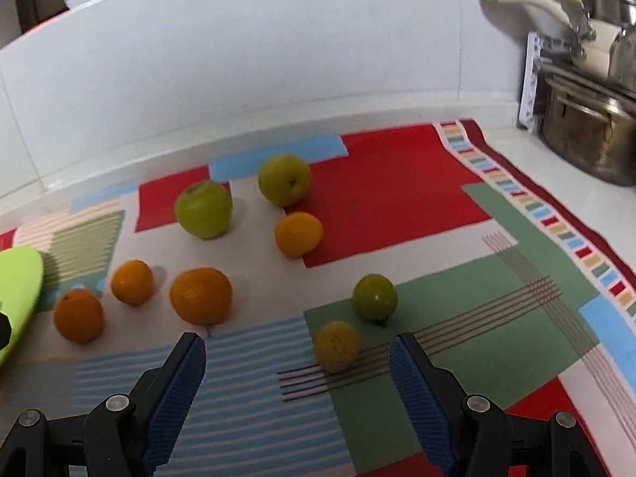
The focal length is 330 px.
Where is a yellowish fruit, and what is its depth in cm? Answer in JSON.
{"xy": [297, 232], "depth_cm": 23.9}
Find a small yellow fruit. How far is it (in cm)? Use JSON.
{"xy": [335, 341], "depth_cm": 16.8}
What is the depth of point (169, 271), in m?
0.256
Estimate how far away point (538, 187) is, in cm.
29.5
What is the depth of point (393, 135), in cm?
37.5
